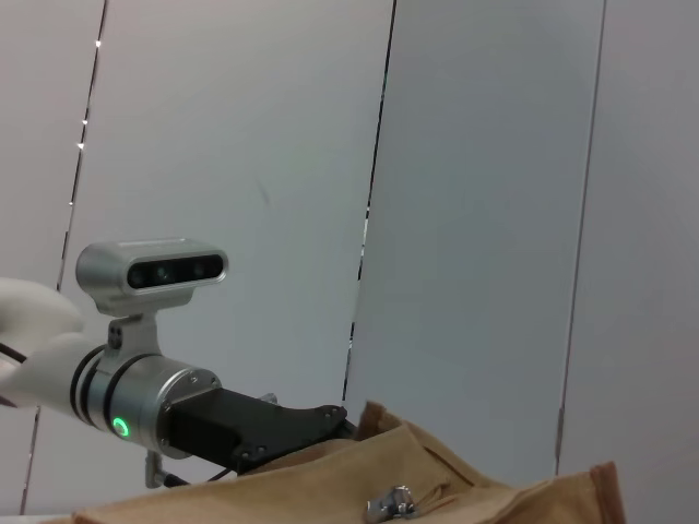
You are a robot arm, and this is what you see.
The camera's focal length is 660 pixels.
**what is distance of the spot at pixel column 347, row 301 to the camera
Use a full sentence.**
The estimated depth of the spot at pixel column 347, row 301 from the camera is 38.2 in.

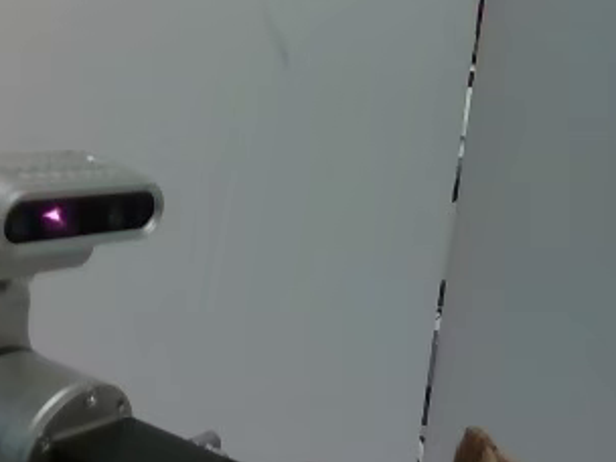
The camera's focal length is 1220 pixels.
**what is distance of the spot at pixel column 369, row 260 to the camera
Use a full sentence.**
The estimated depth of the spot at pixel column 369, row 260 from the camera is 37.4 in.

